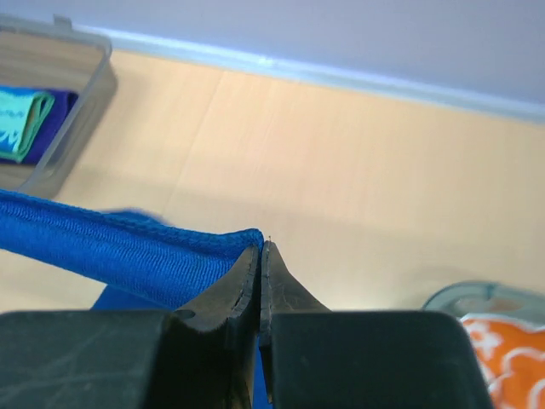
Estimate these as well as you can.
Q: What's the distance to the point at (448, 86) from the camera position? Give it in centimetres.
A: 57 centimetres or so.
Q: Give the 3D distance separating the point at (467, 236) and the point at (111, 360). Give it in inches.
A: Just about 21 inches.
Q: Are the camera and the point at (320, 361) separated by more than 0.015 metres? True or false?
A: True.
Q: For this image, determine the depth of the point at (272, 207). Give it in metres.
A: Somewhere near 0.51 metres.
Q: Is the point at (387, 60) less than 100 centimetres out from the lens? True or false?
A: True.
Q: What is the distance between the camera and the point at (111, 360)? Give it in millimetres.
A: It's 31 millimetres away.
